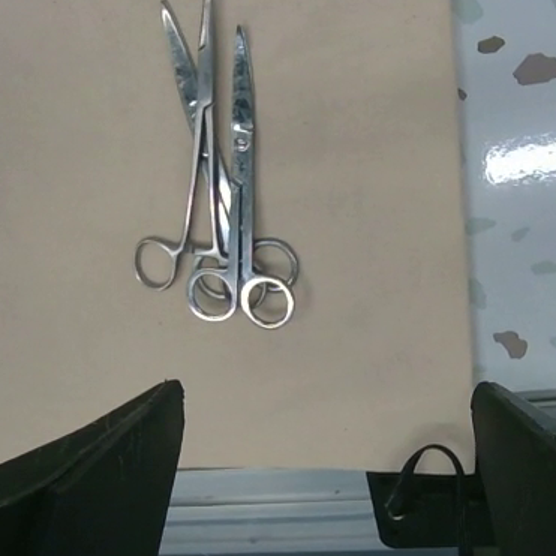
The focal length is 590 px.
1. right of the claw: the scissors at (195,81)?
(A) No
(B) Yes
(A)
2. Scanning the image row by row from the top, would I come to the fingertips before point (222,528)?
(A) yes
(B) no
(A)
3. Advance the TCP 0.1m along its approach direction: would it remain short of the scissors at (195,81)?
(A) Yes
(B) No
(A)
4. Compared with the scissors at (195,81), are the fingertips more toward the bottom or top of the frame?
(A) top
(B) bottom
(B)
